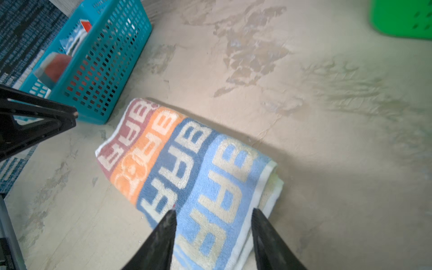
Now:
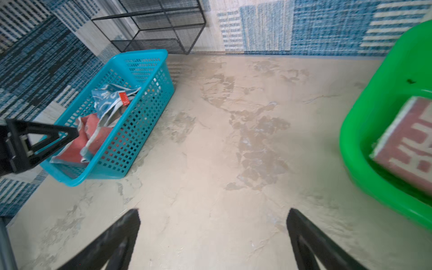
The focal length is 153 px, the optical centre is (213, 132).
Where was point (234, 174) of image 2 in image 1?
[223, 79]
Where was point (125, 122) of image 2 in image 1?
[91, 51]
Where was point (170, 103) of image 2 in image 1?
[149, 42]
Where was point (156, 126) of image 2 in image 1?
[136, 67]
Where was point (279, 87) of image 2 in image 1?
out of view
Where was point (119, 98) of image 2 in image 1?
[82, 29]
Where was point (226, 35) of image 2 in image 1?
out of view
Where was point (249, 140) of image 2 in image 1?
[238, 41]
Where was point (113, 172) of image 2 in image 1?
[90, 111]
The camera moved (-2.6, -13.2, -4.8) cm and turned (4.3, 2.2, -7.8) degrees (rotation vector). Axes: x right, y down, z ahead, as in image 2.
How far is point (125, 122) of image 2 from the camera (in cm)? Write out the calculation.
Match in image 1: (91, 51)
Lens distortion: small, but non-square pixels can throw off triangulation
Depth by eye ≈ 33.3 cm
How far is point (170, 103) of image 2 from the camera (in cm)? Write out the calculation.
Match in image 1: (149, 42)
Lens distortion: small, but non-square pixels can throw off triangulation
Depth by eye ≈ 45.3 cm
